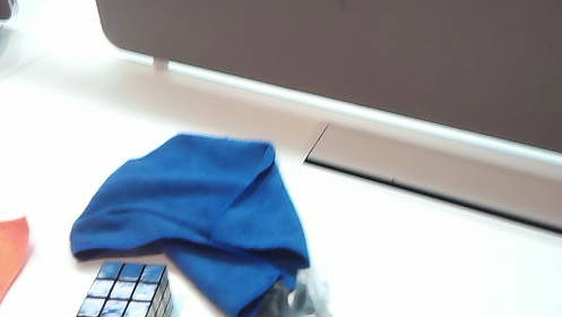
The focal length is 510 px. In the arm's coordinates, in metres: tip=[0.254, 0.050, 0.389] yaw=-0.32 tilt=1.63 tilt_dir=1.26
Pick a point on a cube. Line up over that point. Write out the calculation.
Cube: at (126, 310)
Where the gripper would land: below the picture
Offset right in the picture ≈ -0.158 m
Offset up in the picture ≈ 0.222 m
Picture right, in the arm's axes = (cos(yaw), sin(yaw)) = (cos(-0.32), sin(-0.32)) = (0.949, -0.315)
Picture up, in the arm's axes = (-sin(yaw), cos(yaw)) = (0.315, 0.949)
Move = offset right × picture right + offset up × picture up = -0.158 × (0.949, -0.315) + 0.222 × (0.315, 0.949) = (-0.080, 0.260) m
Goal = tip + move = (0.254, 0.050) + (-0.080, 0.260) = (0.174, 0.310) m
Length of the move = √((-0.080)² + 0.260²) = 0.272 m
Lined up before the move (within 0.02 m)? 0.272 ≥ 0.02, so no
